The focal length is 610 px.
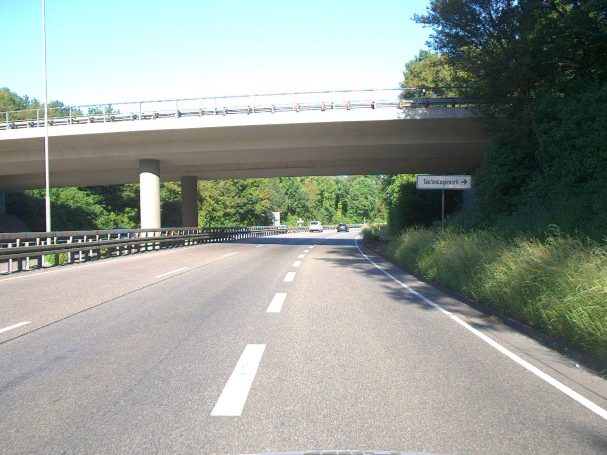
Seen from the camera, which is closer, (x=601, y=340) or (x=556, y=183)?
(x=601, y=340)

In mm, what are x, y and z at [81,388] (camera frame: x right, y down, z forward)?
(-2090, 1439, 5832)

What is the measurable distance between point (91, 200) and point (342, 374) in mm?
69178

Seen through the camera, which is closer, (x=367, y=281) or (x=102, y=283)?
(x=102, y=283)

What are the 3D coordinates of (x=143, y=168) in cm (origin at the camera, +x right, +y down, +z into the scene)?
(-968, -344, 3742)

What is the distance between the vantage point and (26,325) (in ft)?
30.6

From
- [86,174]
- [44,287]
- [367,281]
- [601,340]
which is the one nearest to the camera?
[601,340]

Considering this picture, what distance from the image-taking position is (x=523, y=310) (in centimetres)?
981

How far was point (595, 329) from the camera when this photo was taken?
715 cm

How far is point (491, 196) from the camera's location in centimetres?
2400

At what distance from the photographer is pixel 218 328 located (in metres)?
9.19

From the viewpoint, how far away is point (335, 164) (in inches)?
1692

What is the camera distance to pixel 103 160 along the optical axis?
37570 millimetres

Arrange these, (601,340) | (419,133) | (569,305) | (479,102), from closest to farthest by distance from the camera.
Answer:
(601,340)
(569,305)
(479,102)
(419,133)

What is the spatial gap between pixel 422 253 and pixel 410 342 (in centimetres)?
1109

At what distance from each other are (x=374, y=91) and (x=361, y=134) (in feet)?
9.56

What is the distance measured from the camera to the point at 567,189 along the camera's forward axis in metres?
18.7

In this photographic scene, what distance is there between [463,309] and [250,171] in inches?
1357

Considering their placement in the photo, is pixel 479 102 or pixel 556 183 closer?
pixel 556 183

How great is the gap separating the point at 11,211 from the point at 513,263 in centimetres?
5846

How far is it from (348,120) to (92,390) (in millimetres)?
26269

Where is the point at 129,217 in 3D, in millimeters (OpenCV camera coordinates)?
(-22512, -1314, 79767)

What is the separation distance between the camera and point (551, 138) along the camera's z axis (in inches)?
818
